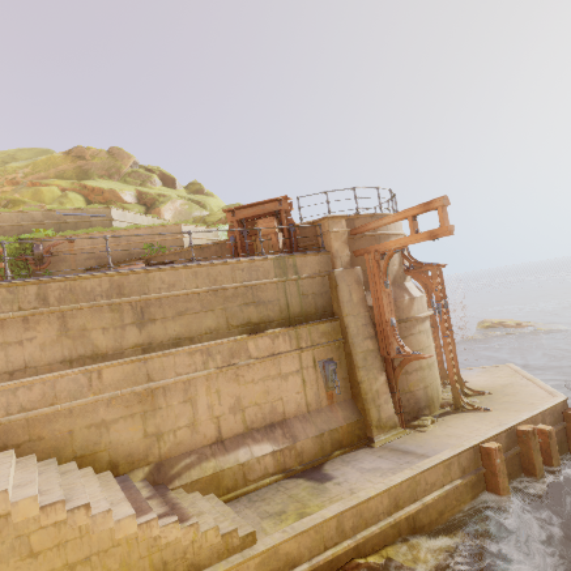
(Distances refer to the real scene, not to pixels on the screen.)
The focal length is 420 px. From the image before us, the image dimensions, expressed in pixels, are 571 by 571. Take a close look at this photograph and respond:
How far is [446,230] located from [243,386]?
670cm

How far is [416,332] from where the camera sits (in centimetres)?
1440

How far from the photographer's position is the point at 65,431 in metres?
8.81

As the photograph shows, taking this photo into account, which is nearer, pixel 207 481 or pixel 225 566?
pixel 225 566

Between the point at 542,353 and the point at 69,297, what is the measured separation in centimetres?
3365

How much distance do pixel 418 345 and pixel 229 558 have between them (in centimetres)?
920

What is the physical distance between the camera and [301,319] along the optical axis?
12.6 meters

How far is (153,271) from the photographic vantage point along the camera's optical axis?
34.0ft

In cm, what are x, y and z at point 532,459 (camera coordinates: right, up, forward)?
(690, -489, 1209)

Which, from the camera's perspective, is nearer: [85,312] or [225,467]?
[85,312]

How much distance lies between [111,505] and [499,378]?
15.8 meters

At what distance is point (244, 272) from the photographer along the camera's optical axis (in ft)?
38.6

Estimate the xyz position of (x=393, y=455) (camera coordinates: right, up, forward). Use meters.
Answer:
(2.90, -4.60, 11.44)

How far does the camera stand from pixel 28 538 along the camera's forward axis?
6120 mm

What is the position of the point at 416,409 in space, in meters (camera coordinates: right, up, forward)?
(4.25, -4.09, 13.95)

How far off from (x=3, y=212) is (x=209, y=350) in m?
12.2

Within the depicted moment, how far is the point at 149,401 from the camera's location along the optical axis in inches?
386

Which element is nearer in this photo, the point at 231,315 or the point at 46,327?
the point at 46,327

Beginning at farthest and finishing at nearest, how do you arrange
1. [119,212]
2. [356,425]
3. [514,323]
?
[514,323], [119,212], [356,425]

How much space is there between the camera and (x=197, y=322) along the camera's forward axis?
35.7 ft

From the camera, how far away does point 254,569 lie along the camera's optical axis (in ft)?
25.6

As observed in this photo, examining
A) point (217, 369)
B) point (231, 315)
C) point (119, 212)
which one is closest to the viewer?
point (217, 369)

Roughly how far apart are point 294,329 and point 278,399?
79.0 inches
